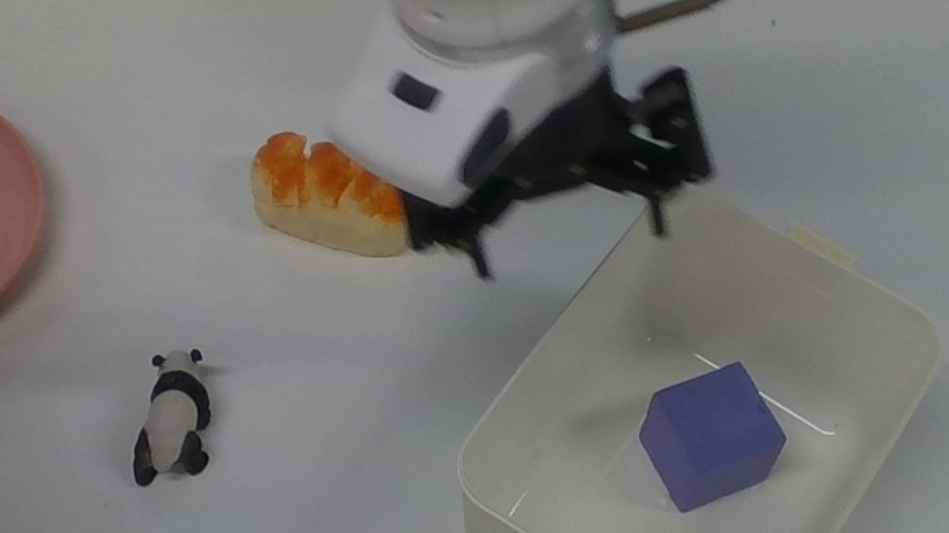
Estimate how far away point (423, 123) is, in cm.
57.1
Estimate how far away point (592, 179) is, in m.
0.690
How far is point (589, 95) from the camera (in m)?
0.617
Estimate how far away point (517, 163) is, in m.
0.638
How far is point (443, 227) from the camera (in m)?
0.727
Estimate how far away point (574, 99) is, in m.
0.609
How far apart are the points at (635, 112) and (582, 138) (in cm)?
4.9
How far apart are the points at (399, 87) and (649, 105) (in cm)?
14.6
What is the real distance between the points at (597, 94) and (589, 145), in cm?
2.5
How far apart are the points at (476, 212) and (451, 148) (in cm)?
14.3
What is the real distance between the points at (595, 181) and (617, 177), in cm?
1.0
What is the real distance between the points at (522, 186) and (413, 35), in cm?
12.7
